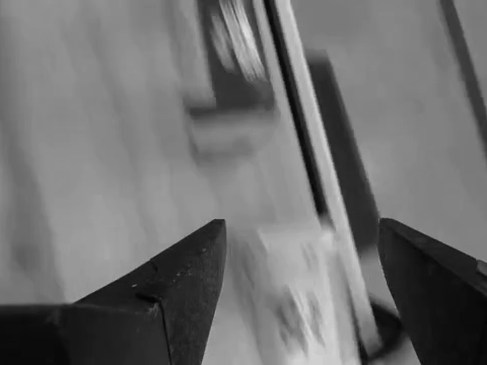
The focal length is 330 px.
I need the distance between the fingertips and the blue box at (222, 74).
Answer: 8.3cm.
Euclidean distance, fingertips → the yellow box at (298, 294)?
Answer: 4.2cm.
